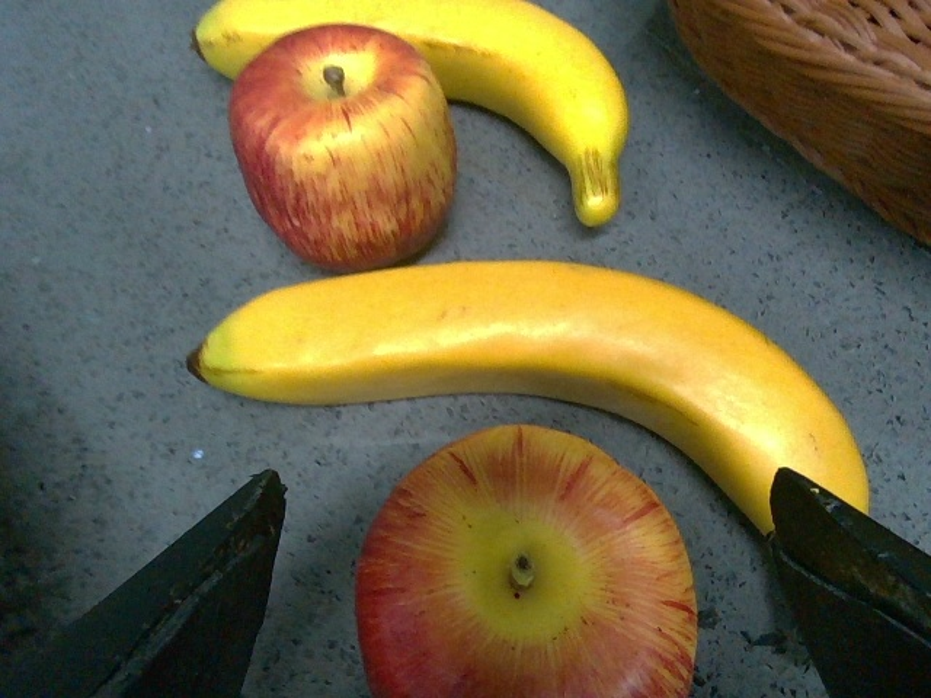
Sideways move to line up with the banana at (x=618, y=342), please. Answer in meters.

right: 0.031 m

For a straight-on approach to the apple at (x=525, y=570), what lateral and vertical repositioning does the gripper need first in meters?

right: 0.001 m, down: 0.011 m

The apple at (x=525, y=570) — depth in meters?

0.099 m

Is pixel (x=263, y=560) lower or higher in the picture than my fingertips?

lower

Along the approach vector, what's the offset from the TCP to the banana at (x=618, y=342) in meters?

0.056 m

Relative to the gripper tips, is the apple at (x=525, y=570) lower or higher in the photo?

lower

